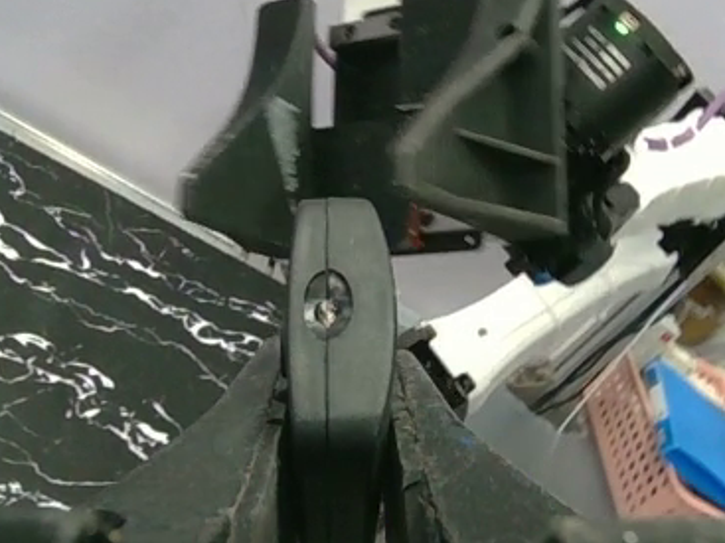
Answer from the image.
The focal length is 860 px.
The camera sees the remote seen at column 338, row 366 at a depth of 10.2 cm.
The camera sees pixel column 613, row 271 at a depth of 61.8 cm.
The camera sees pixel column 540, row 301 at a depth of 61.3 cm.
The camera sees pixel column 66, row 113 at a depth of 82.6 cm.
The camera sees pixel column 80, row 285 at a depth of 68.0 cm.
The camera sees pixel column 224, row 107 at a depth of 81.6 cm.
